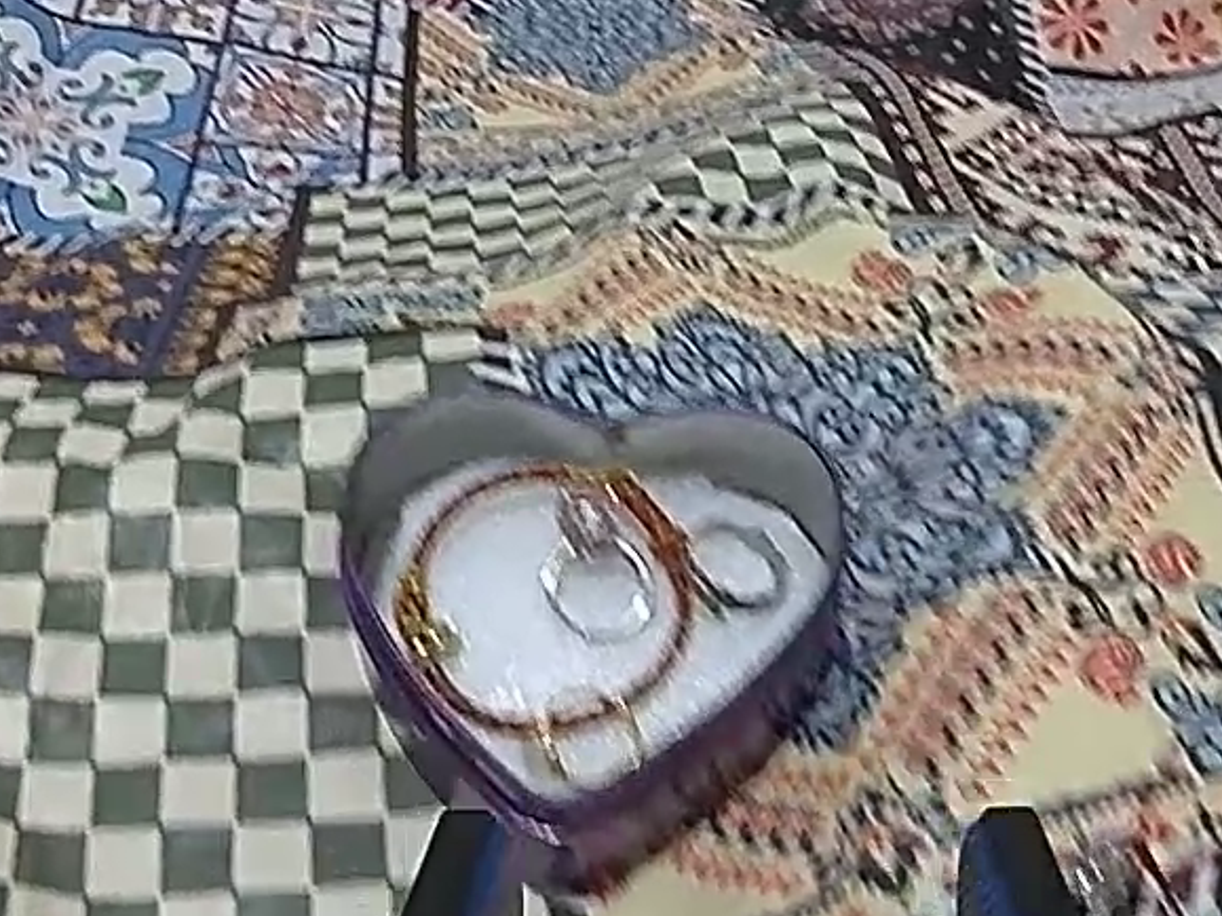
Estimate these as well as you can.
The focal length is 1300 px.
sensor-to-purple heart-shaped box distance (cm):
22.3
the purple heart-shaped box width (cm):
8.9
